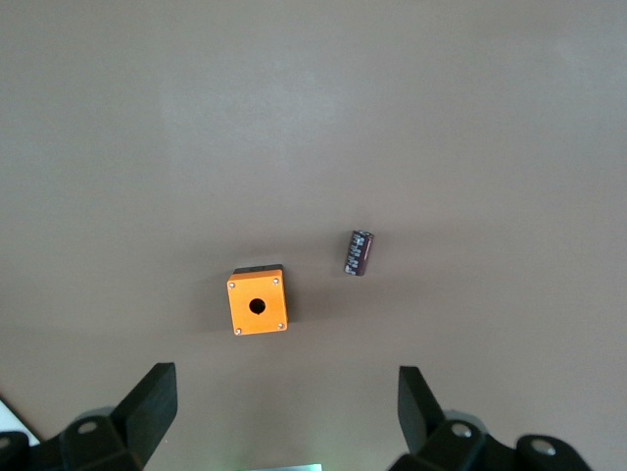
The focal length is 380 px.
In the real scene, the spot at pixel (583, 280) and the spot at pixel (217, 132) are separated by 59.9 centimeters, point to point.
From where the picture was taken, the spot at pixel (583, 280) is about 59.1 centimeters away.
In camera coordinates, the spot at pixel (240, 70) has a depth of 50.5 centimeters.
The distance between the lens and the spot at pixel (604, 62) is 52.5 centimeters.
